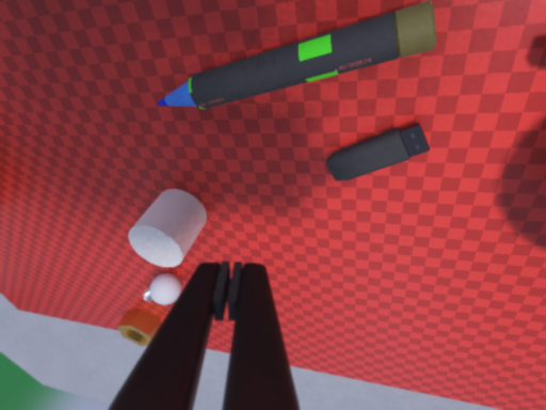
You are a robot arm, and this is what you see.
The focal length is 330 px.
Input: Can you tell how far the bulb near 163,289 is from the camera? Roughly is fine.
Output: Its depth is about 27 centimeters.
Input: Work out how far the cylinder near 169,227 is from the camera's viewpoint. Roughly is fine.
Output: About 20 centimeters.
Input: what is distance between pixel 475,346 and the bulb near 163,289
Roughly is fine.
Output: It comes to 24 centimeters.
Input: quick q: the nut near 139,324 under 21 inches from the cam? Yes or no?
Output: yes
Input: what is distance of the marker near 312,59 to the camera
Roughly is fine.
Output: 13 centimeters, roughly.
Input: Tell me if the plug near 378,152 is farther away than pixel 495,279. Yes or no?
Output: no
